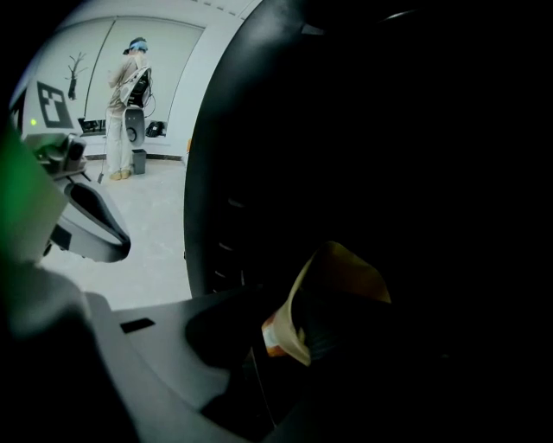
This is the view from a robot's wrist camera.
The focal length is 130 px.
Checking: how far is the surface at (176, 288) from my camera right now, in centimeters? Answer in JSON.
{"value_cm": 53.7}

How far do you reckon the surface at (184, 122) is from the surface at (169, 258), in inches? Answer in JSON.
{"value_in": 91.6}

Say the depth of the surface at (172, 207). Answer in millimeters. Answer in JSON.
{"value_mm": 994}

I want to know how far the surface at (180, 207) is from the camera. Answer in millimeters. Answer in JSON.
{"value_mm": 1036}

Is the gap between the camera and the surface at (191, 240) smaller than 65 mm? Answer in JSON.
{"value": false}

